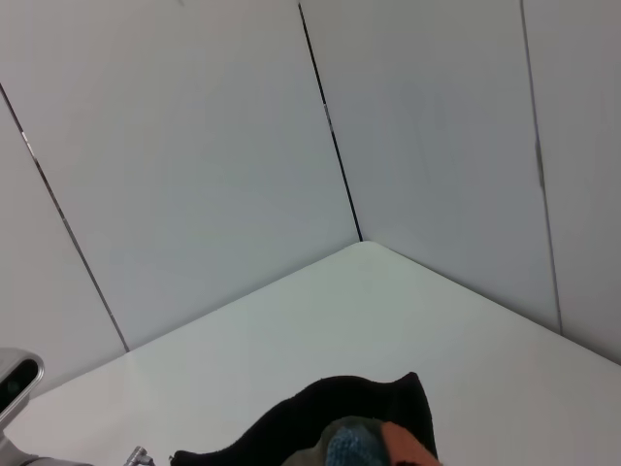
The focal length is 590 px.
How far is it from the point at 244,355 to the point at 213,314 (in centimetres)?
14.0

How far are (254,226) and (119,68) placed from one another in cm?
28.8

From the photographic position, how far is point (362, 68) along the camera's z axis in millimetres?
762

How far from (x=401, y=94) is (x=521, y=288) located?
268mm

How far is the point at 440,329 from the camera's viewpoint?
2.271ft

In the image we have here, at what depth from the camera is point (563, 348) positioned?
2.008 ft

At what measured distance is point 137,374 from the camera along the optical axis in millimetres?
783

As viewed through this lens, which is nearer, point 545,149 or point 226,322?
point 545,149

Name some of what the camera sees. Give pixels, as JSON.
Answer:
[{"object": "bag", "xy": [341, 412]}]

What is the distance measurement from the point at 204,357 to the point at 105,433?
0.482 feet

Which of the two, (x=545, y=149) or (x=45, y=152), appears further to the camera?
(x=45, y=152)

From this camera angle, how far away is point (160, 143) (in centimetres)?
79.3

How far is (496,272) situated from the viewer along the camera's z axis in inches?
27.43

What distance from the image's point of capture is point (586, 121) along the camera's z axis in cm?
49.2

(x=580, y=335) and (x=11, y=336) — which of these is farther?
(x=11, y=336)

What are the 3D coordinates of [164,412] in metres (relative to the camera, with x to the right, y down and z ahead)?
(-0.179, 0.208, 0.693)

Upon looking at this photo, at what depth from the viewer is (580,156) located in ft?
1.685

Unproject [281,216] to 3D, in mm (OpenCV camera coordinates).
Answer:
(-54, -28, 904)
